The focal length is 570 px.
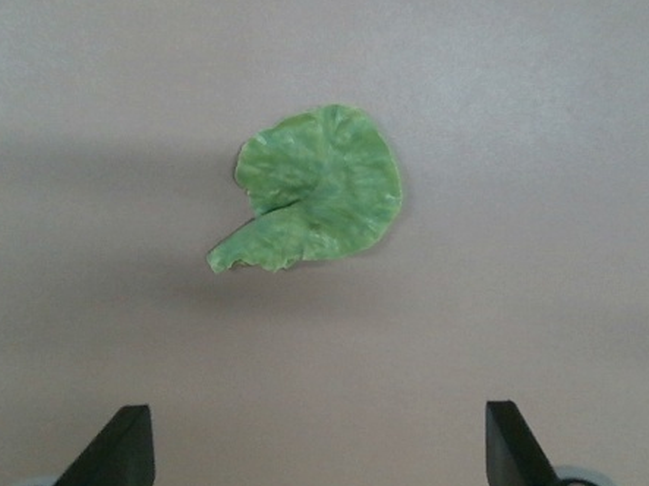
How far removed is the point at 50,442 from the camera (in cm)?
44.0

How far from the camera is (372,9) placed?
0.367 m

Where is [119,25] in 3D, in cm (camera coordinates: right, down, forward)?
(-13.7, -14.6, 37.7)

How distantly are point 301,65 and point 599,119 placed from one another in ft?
0.684

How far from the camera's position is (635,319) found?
402 millimetres

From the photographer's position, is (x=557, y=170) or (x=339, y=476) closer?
(x=557, y=170)

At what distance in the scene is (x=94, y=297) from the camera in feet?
1.364

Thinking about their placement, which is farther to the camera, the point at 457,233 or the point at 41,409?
the point at 41,409

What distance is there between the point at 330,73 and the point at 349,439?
0.266 meters

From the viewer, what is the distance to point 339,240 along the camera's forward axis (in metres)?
0.380

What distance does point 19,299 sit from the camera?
418 millimetres

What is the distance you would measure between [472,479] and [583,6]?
350 mm

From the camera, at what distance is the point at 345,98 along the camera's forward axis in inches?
14.98

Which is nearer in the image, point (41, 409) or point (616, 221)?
point (616, 221)

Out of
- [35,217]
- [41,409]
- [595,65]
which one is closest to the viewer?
[595,65]

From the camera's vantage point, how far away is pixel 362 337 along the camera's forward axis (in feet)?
1.357

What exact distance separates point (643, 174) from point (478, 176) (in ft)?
0.384

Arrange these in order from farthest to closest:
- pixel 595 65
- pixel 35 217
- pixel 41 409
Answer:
pixel 41 409 > pixel 35 217 > pixel 595 65

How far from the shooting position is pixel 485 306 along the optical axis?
0.405 m

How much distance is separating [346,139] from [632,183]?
0.665 ft

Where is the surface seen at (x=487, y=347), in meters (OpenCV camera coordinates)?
(0.118, 0.076, 0.411)

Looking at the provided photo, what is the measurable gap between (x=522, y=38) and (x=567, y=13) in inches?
1.36

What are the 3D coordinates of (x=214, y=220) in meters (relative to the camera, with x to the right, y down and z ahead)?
(-0.076, -0.016, 0.401)
